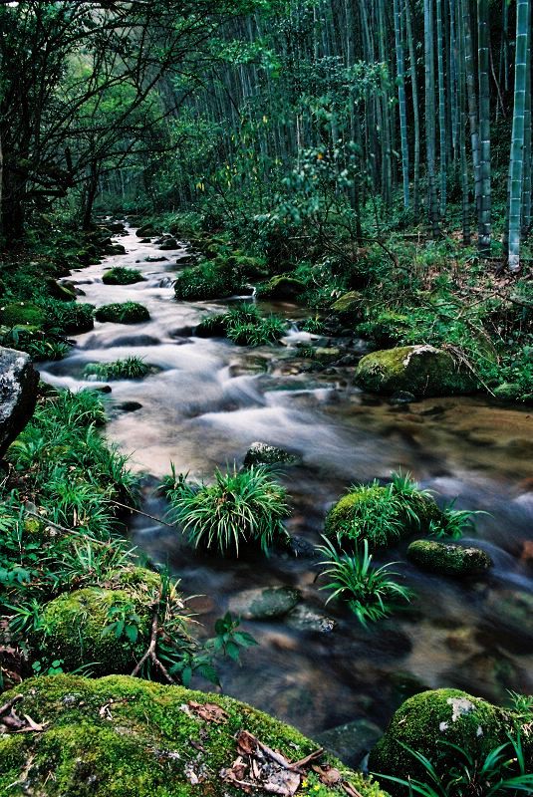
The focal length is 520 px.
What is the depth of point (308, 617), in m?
3.31
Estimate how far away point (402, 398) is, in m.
6.77
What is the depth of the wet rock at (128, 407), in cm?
646.1
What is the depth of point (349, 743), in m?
2.52
